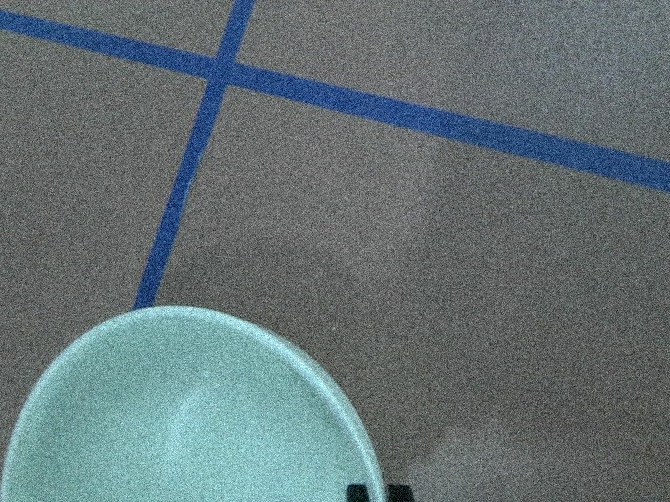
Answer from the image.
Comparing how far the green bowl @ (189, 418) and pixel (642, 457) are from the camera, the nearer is pixel (642, 457).
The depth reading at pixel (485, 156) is 18 cm.
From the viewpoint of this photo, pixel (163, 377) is 19 cm away.
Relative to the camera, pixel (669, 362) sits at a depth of 16 cm.
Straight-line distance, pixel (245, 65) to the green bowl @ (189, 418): 15 cm.
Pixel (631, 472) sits 16 cm from the camera.
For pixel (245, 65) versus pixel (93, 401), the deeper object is pixel (245, 65).
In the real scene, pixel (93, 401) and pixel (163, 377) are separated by 3 cm, point to point.
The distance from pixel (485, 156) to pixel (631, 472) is 12 cm.
